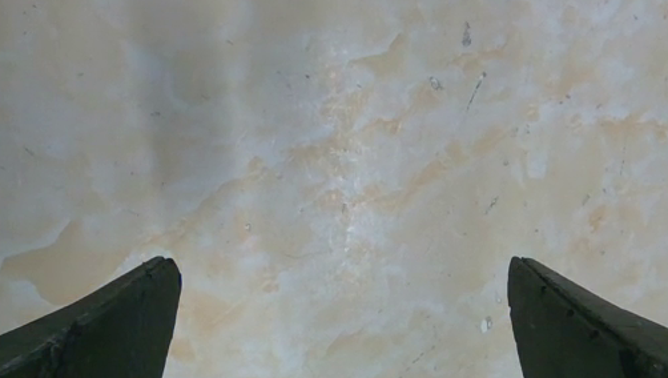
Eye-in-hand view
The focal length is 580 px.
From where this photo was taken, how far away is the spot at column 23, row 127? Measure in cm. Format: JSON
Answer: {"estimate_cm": 19.7}
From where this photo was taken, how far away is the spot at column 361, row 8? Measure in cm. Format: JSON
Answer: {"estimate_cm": 23.3}
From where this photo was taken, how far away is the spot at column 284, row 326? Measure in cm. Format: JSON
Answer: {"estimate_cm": 25.2}
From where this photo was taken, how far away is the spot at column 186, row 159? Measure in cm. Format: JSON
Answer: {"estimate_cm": 22.0}
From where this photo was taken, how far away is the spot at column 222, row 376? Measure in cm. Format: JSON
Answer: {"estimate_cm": 24.5}
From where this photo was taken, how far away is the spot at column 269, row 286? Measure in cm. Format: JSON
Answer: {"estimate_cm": 24.5}
